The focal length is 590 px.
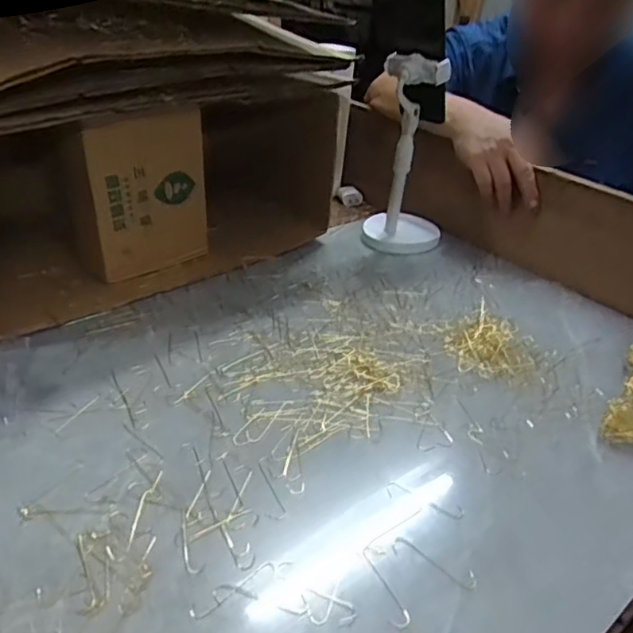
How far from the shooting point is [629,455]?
55.1 cm

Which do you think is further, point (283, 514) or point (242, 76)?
point (242, 76)

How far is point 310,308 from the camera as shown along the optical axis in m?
0.726

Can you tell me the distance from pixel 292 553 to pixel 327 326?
315 mm

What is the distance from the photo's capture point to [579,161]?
125.5 centimetres

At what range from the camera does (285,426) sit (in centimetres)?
53.7

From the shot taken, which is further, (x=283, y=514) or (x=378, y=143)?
(x=378, y=143)

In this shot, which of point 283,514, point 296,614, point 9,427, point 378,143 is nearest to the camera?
point 296,614

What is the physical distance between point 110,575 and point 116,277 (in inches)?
16.54

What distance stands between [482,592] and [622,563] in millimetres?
125

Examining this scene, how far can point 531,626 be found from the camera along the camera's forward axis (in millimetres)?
404

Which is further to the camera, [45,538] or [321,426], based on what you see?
[321,426]

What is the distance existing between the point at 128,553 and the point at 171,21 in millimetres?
534

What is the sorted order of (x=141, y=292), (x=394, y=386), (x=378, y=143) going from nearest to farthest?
1. (x=394, y=386)
2. (x=141, y=292)
3. (x=378, y=143)

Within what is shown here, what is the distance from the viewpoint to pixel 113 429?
0.520m

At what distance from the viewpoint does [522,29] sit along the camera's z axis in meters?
1.142

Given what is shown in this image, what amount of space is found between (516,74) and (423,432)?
910mm

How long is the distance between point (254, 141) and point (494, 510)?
608 millimetres

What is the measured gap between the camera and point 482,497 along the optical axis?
1.598 feet

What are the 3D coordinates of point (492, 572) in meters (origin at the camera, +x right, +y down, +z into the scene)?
(0.128, 0.187, 0.431)

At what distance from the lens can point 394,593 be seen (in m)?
0.407

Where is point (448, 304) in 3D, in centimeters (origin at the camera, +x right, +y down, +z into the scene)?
(17.1, -1.6, 76.5)

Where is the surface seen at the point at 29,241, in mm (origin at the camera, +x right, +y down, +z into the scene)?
(-400, -105, 828)
